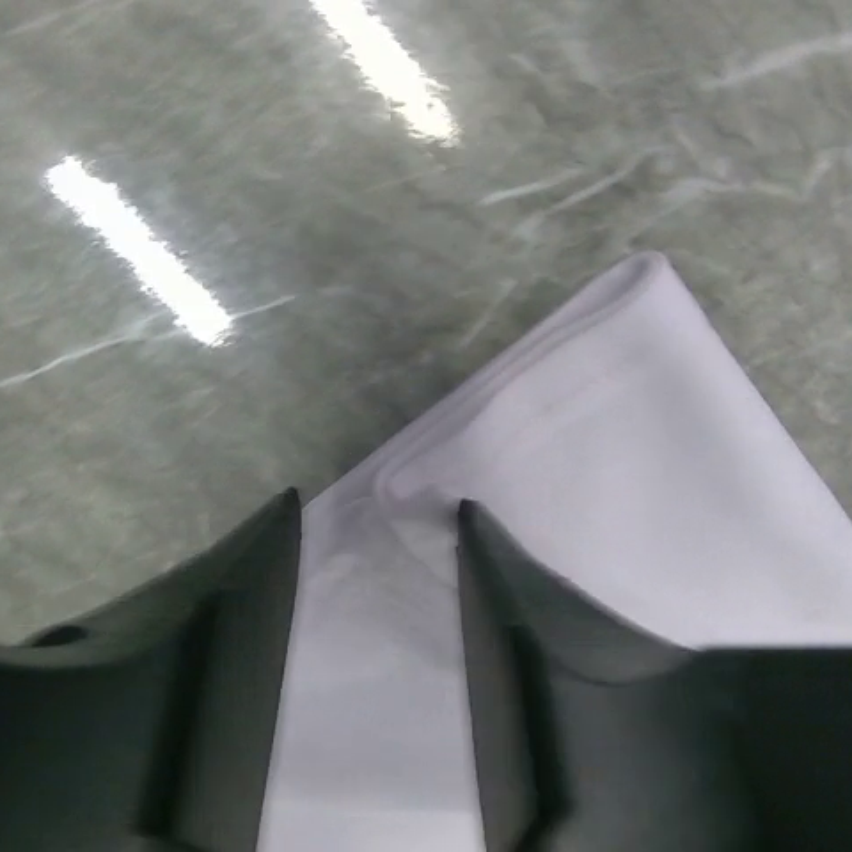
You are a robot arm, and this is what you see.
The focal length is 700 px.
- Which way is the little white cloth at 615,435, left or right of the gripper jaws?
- Right.
